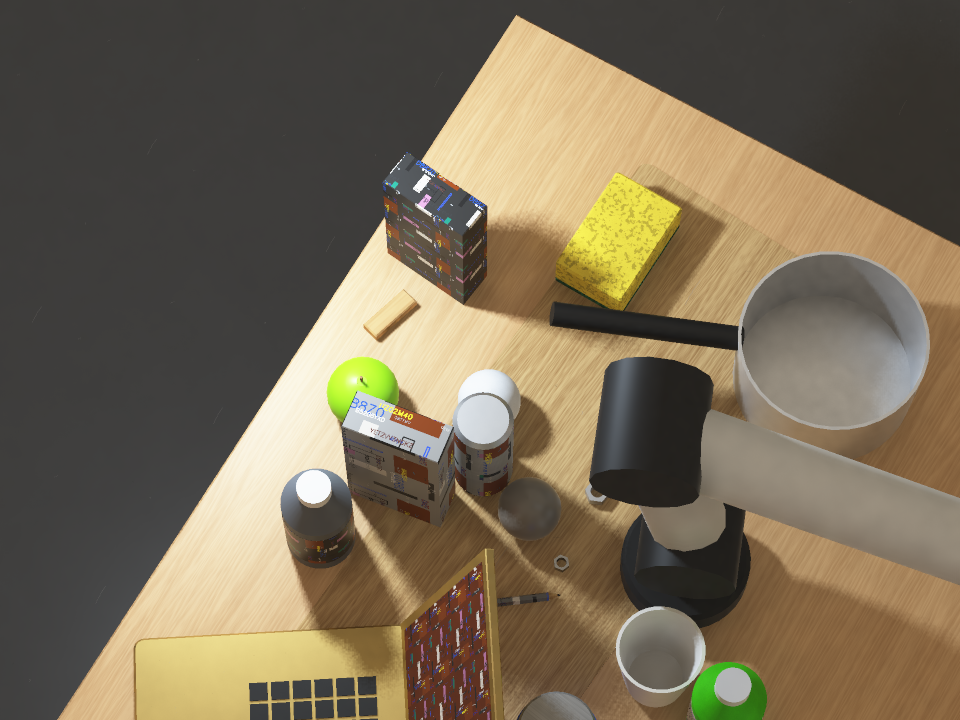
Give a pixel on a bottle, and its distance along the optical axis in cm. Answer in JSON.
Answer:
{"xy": [318, 518], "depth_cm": 270.8}

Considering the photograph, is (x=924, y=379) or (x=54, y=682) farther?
(x=54, y=682)

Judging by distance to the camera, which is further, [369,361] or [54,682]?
[54,682]

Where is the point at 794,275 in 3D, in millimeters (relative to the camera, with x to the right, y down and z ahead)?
(284, -76, 2840)

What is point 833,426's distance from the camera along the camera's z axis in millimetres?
2849

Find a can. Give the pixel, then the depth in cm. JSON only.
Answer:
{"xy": [483, 443], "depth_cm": 270.6}

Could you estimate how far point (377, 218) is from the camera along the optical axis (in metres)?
3.68

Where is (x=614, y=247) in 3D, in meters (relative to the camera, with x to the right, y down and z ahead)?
(0.123, -0.103, 2.874)

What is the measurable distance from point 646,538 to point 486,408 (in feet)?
0.59

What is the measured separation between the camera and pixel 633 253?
2872mm

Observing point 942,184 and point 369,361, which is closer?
point 369,361

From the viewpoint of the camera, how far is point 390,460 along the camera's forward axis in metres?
2.70

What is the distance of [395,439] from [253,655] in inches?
9.91

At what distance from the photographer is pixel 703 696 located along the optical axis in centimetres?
265.2

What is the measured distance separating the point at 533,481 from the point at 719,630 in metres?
0.21

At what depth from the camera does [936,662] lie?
277.5cm

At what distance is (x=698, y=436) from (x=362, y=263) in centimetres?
54.9

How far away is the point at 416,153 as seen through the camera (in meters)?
3.71

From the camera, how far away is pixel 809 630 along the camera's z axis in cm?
278.6
